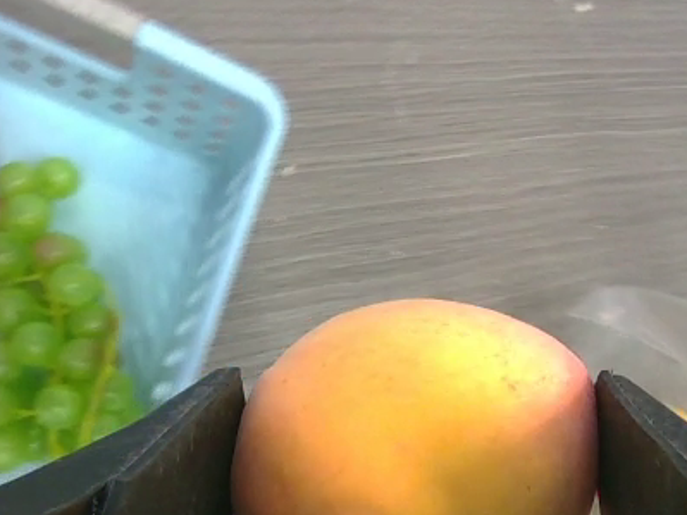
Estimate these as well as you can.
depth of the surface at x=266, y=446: 0.12 m
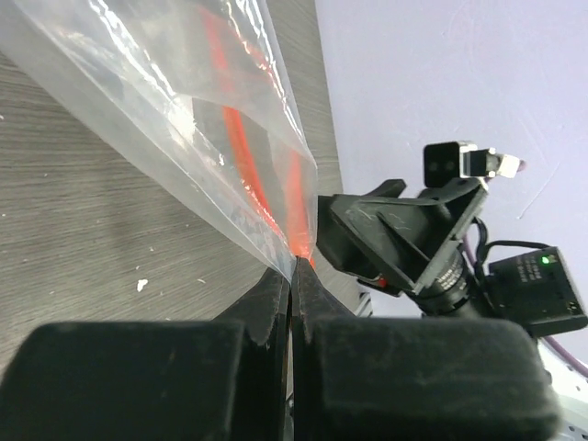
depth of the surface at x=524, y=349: 0.03 m
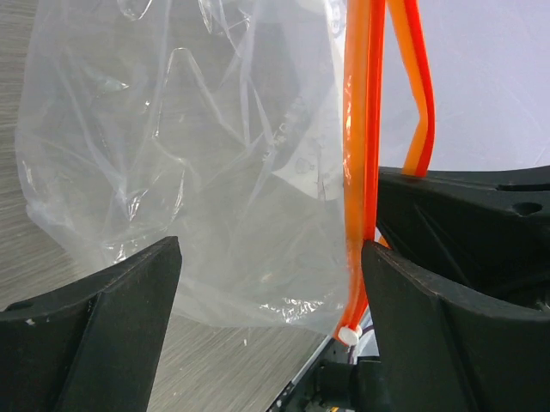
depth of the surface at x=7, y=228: 0.27 m
